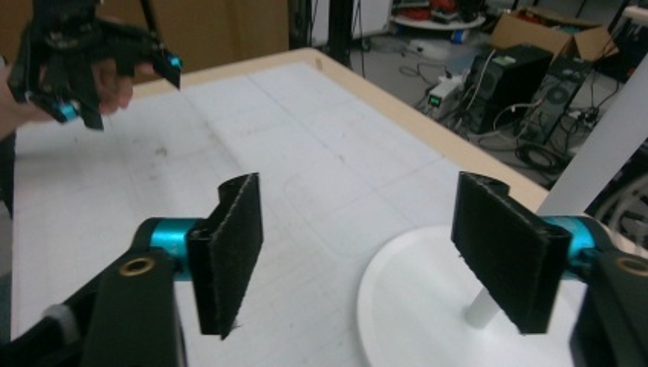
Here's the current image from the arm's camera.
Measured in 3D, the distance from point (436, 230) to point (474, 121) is 150.3 cm.
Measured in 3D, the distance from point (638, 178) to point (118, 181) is 130.2 cm.
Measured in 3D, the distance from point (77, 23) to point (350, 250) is 35.8 cm.
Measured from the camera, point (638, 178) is 96.7 cm away.
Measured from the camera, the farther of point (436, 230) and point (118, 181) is point (118, 181).
